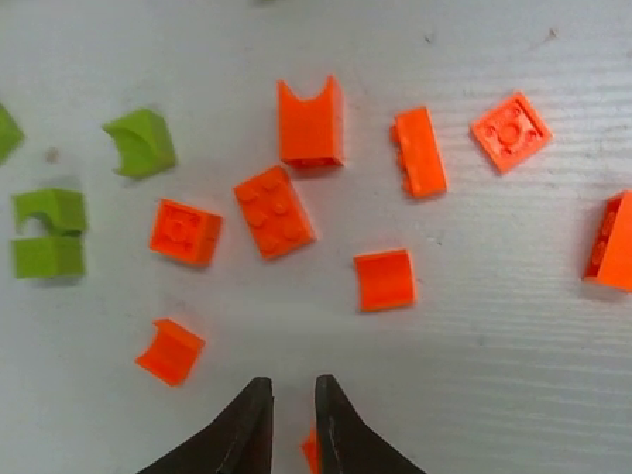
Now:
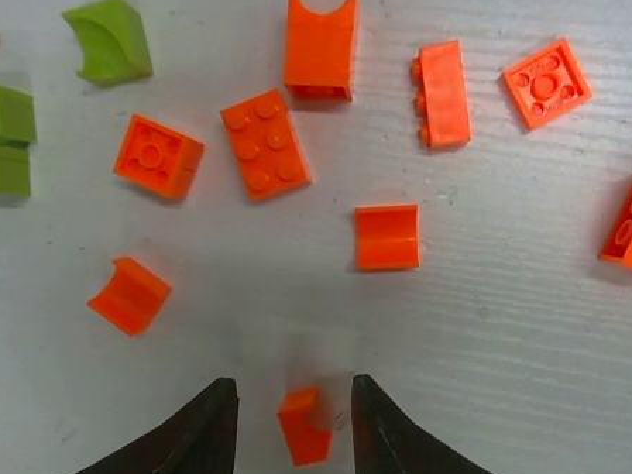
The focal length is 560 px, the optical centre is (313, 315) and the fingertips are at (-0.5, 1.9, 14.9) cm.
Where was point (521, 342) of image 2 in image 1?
[521, 363]
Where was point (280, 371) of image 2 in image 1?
[302, 408]
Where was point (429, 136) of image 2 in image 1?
[411, 188]
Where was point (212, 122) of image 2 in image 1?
[228, 197]
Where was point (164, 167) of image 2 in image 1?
[189, 239]
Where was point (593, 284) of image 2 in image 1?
[582, 303]
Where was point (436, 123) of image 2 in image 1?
[415, 177]
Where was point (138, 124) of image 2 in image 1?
[166, 207]
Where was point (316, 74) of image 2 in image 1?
[307, 148]
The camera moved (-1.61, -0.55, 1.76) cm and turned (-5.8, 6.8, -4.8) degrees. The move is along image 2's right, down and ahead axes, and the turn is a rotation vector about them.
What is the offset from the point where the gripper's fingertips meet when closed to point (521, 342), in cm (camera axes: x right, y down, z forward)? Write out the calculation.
Match in image 1: (521, 363)
Lens distortion: small
With the camera's turn undone = (521, 363) rotated by (5.8, -6.8, 4.8) degrees = (445, 319)
Shift in x = 445 - 521 = -76 px
Pixels from centre = 445 - 313 = 132 px
Depth = (focal length · move right - pixels from centre · move ahead) / shift = (560 · (-1.61) - 132 · 1.76) / (-76) = (-901.6 - 232.32) / (-76) = -1133.92 / (-76) = 14.9 cm
Right of the camera = (x - centre x) · depth / focal length = (521 - 313) · 14.9 / 560 = 5.5 cm
Down from the camera = (y - centre y) · depth / focal length = (342 - 315) · 14.9 / 560 = 0.7 cm
Offset = (right, down, depth) - fingertips = (5.5, 0.7, 14.9) - (-0.5, 1.9, 14.9) = (6.0, -1.2, 0.0) cm
If I closed now, would that point be between the fingertips? no
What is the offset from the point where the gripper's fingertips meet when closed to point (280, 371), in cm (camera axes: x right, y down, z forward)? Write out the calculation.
Match in image 1: (302, 408)
Lens distortion: small
With the camera's turn undone = (302, 408) rotated by (5.8, -6.8, 4.8) degrees = (230, 347)
Shift in x = 230 - 280 = -50 px
Pixels from centre = 230 - 313 = -83 px
Depth = (focal length · move right - pixels from centre · move ahead) / shift = (560 · (-1.61) - (-83) · 1.76) / (-50) = (-901.6 - (-146.08)) / (-50) = -755.52 / (-50) = 15.1 cm
Right of the camera = (x - centre x) · depth / focal length = (280 - 313) · 15.1 / 560 = -0.9 cm
Down from the camera = (y - centre y) · depth / focal length = (371 - 315) · 15.1 / 560 = 1.5 cm
Offset = (right, down, depth) - fingertips = (-0.9, 1.5, 15.1) - (-0.5, 1.9, 14.9) = (-0.4, -0.4, 0.2) cm
If I closed now, would that point be between the fingertips? yes
